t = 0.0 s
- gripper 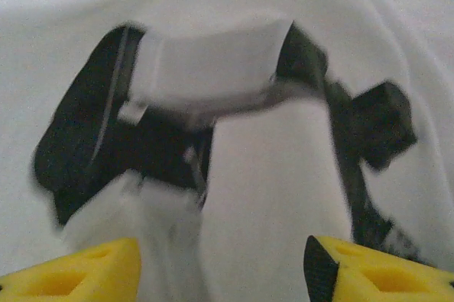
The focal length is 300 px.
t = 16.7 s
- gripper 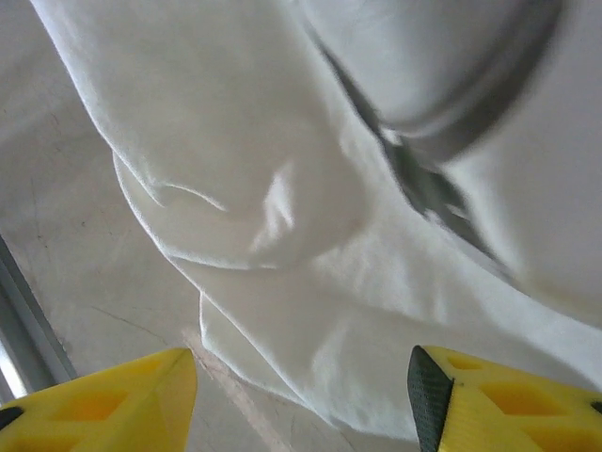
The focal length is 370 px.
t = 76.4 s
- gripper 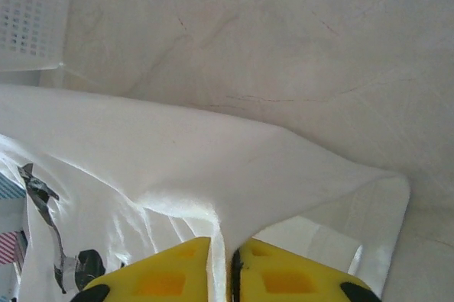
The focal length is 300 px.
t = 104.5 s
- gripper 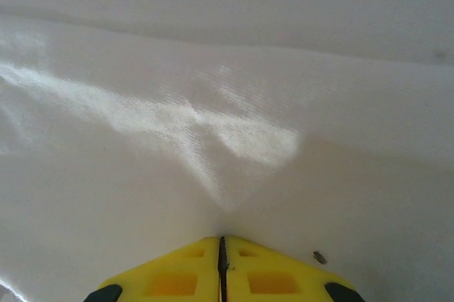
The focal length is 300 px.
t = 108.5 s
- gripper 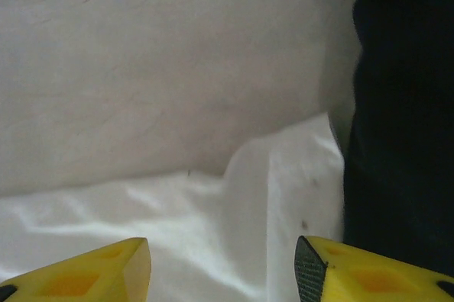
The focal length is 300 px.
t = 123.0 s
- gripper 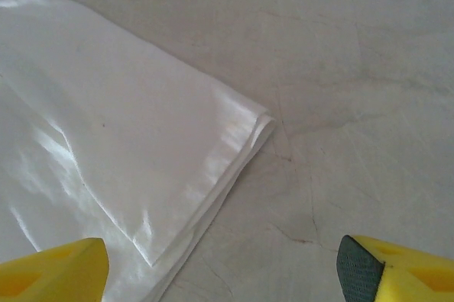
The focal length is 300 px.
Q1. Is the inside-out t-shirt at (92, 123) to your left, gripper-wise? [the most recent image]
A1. Yes

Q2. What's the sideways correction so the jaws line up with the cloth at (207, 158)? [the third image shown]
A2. Left by 9 millimetres

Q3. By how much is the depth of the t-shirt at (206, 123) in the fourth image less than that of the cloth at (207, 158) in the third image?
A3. 101 millimetres

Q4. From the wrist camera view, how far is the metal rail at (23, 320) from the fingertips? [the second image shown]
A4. 226 millimetres

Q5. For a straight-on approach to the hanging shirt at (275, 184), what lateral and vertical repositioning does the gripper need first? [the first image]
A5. Right by 22 millimetres, up by 1 millimetre

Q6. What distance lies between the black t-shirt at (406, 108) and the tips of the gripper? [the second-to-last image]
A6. 74 millimetres

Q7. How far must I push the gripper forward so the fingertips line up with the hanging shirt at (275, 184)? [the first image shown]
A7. 36 millimetres

